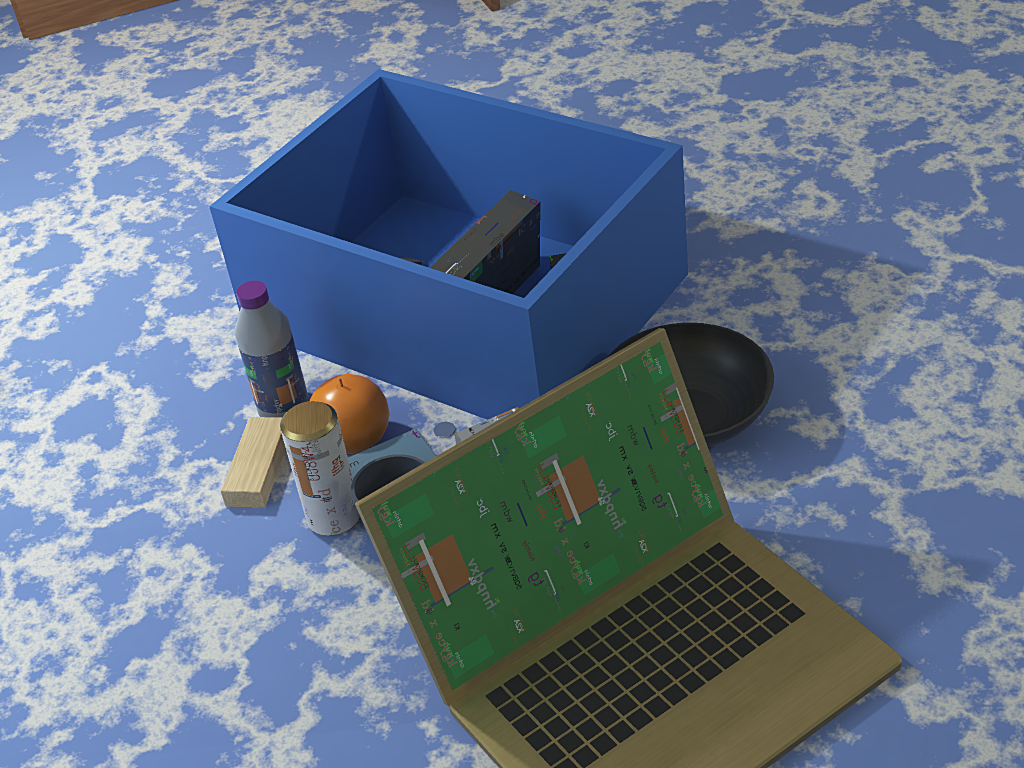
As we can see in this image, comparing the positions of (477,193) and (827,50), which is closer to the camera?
(477,193)

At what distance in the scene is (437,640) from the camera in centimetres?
131.3

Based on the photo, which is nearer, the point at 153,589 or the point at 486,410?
the point at 153,589

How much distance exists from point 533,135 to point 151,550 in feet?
2.006

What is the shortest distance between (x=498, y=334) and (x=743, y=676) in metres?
0.407

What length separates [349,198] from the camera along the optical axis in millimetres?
1830

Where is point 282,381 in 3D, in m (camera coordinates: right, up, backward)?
(-0.234, 0.003, -1.600)

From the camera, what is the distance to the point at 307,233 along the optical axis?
5.218 ft

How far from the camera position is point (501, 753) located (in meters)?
1.283

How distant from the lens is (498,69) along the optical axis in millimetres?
2128

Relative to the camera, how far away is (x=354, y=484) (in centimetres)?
142.3

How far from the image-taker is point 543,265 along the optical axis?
1.784m

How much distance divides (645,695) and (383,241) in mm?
740

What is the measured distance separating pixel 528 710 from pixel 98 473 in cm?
55.9

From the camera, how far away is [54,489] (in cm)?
159.7

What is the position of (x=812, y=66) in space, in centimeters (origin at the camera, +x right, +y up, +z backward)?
(39.2, 41.4, -204.6)
